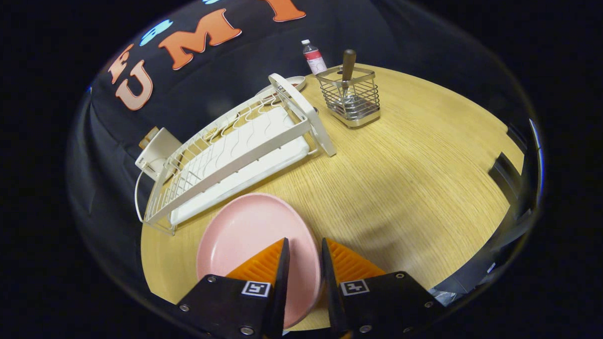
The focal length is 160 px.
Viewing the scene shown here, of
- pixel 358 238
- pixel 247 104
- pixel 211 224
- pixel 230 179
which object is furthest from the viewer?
pixel 247 104

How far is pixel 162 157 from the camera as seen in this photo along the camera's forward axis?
0.39 m

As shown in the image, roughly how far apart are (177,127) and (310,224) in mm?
819

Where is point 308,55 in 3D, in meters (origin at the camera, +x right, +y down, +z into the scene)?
(0.022, -0.435, 0.413)

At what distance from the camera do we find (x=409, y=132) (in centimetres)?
20.3

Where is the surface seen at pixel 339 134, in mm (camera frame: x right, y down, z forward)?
(61, -66, 255)

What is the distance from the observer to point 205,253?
0.17 metres

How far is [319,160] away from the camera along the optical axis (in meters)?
0.23

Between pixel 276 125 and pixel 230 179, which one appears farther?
pixel 276 125

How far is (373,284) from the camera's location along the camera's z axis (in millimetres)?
56

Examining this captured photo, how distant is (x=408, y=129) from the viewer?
20.7 centimetres

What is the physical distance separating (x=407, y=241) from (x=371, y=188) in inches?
3.07

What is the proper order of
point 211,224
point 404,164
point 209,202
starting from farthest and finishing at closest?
point 209,202, point 211,224, point 404,164

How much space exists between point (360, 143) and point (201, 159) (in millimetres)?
382

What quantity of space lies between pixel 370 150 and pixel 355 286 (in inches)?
7.50

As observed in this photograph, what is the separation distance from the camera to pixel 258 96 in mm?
328

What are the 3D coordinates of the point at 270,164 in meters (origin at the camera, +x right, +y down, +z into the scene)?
(-0.048, -0.010, 0.253)

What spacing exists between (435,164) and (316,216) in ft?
0.54

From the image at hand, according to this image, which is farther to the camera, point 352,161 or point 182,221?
point 182,221

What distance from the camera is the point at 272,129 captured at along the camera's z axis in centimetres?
32.7

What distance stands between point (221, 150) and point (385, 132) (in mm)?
351

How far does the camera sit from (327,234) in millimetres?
149
